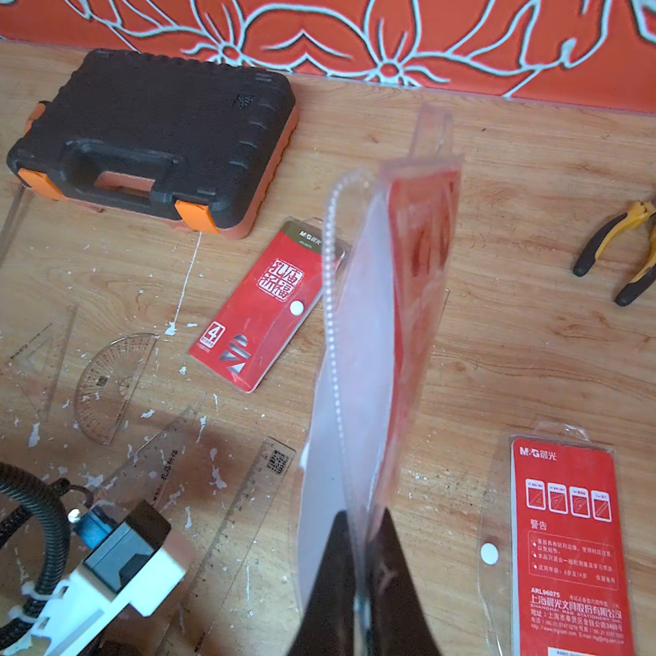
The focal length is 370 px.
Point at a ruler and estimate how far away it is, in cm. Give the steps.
Position in the image: (216, 572)
Edge pixels: (210, 543), (245, 561)
Span in pixels = sqrt((245 - 210)^2 + (561 - 543)^2) = 39 px
True span ≈ 3.1 cm
Distance from the camera = focal length * true span / span in pixels = 370 * 3.1 / 39 = 29.4 cm
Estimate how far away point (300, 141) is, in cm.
45.3
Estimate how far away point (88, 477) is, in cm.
31.2
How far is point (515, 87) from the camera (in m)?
0.479
